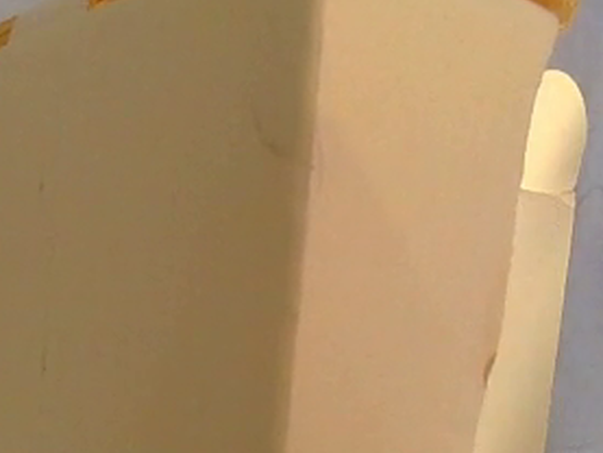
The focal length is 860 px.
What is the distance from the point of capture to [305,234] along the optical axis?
75mm

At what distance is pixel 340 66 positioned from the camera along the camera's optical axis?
77 millimetres

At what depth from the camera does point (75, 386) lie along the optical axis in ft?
0.32

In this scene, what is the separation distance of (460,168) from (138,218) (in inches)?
1.33

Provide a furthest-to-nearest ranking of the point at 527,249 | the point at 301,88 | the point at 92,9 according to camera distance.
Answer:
the point at 527,249 → the point at 92,9 → the point at 301,88

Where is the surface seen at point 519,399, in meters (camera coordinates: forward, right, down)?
(0.254, 0.064, 0.051)

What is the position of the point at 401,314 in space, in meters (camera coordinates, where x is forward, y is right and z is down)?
(0.084, 0.010, 0.009)

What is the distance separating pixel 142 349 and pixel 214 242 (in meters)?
0.02

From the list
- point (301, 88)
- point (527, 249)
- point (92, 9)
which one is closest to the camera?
point (301, 88)

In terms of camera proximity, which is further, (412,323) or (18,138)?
(18,138)

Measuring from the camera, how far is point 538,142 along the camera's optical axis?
0.26 meters

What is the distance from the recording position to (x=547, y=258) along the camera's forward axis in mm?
261

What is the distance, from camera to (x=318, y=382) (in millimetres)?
77

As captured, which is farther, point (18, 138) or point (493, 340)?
point (18, 138)

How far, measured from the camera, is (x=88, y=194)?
9.9cm

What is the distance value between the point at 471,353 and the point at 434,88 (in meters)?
0.03

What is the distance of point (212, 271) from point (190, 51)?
0.87 inches

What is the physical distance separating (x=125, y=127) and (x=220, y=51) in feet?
0.06

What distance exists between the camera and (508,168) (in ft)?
0.31

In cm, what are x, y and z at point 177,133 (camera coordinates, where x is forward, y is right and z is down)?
(8.7, -1.3, -0.9)

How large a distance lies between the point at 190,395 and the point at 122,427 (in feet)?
0.04

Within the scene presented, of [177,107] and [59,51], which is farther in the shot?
[59,51]

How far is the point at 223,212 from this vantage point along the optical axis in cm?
8.1
